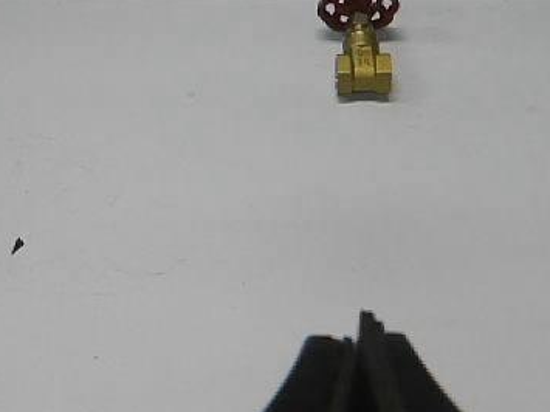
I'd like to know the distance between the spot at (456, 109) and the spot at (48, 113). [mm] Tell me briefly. approx 245mm
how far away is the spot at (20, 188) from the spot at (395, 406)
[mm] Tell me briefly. Roughly 376mm.
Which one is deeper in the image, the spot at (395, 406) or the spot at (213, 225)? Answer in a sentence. The spot at (213, 225) is further.
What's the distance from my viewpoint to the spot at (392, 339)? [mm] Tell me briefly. Close to 119mm.
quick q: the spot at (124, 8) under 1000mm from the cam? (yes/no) Yes.
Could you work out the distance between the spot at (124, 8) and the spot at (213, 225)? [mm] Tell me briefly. Straight line: 204mm.
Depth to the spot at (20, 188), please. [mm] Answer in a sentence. Its depth is about 435mm.
